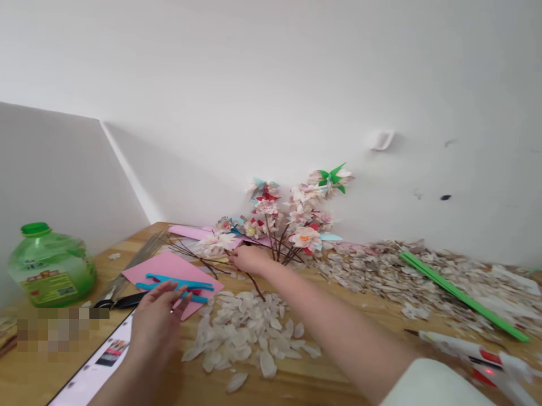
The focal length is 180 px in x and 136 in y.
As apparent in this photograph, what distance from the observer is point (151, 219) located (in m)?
0.618

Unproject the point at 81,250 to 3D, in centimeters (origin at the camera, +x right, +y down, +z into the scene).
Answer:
(-34.9, 11.6, 30.0)

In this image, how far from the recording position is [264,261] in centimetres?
31.8

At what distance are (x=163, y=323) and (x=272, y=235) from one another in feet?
1.133

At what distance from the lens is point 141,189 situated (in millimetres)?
582

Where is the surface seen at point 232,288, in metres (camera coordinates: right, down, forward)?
(-0.086, 0.251, 0.389)

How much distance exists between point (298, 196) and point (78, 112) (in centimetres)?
89.3

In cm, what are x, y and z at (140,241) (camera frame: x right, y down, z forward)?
(-39.4, 15.4, 50.5)

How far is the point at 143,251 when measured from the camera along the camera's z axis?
0.463 m

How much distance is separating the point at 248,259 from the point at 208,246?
0.338ft

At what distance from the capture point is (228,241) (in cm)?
39.6

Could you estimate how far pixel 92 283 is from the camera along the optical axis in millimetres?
324

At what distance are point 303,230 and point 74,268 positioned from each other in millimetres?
448

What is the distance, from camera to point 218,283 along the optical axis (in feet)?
1.290

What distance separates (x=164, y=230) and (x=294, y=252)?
0.437 metres

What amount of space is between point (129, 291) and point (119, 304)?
0.114 ft

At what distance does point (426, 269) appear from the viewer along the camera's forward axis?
20.29 inches

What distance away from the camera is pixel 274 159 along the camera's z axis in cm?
138.5
